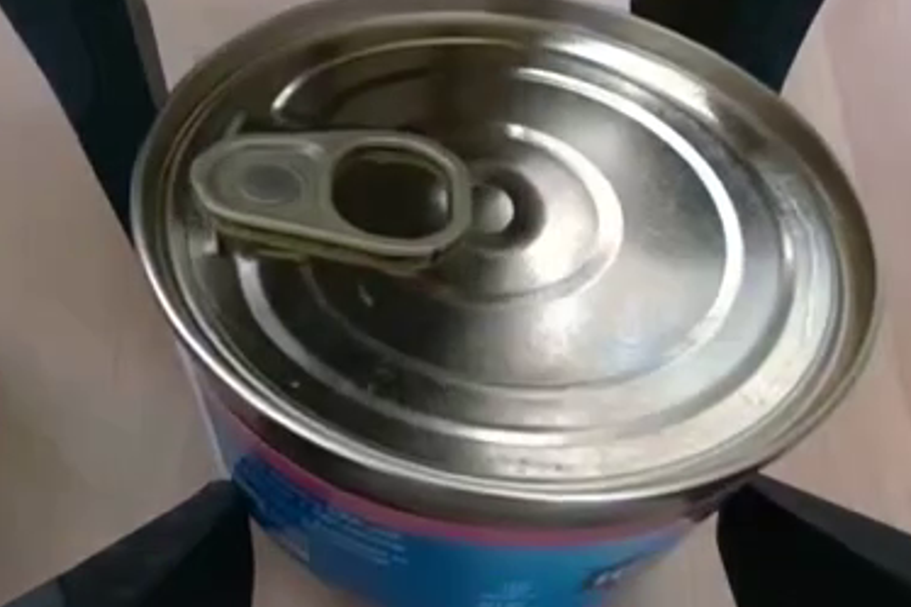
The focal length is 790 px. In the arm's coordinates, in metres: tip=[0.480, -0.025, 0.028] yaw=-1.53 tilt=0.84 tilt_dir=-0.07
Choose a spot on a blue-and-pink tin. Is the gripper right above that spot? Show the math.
Blue-and-pink tin: at (507, 313)
Where the gripper would land: (477, 520)
Error right in the picture ≈ -0.002 m
Error up in the picture ≈ 0.015 m
Picture right, in the arm's axes = (cos(yaw), sin(yaw)) = (cos(-1.53), sin(-1.53)) = (0.041, -0.999)
Picture up, in the arm's axes = (-sin(yaw), cos(yaw)) = (0.999, 0.041)
Move = error right × picture right + error up × picture up = -0.002 × (0.041, -0.999) + 0.015 × (0.999, 0.041) = (0.015, 0.003) m
Target = tip + move = (0.480, -0.025) + (0.015, 0.003) = (0.495, -0.022) m
Length of the move = √(0.015² + 0.003²) = 0.015 m
Lined up (within 0.02 m)? 0.015 < 0.02, so yes
